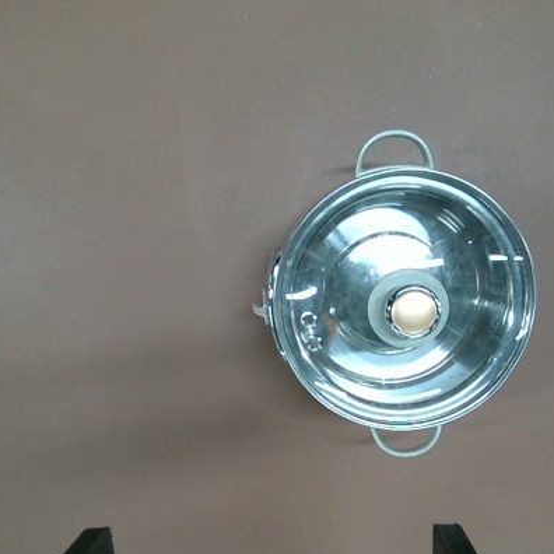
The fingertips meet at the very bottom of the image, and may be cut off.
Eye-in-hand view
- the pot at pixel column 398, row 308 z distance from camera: 445 mm
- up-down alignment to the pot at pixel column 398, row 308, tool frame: 51 mm up
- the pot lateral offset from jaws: 86 mm right
